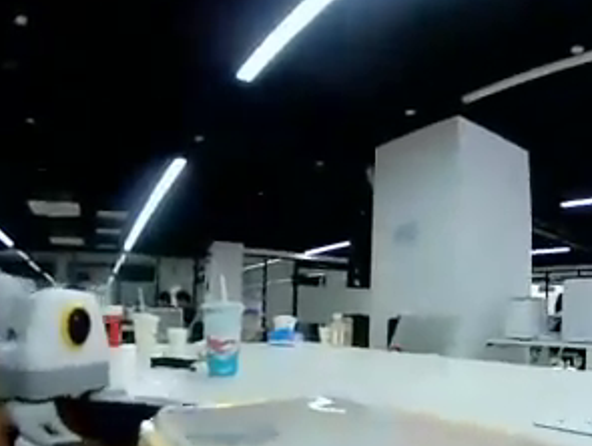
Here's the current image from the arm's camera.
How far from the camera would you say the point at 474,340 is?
2.74 m
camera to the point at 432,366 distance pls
1.01 m
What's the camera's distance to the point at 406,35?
2.65 m
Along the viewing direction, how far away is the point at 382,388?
0.71 m
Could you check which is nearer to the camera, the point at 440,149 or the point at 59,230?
the point at 440,149
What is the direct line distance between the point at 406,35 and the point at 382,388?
2.57 m
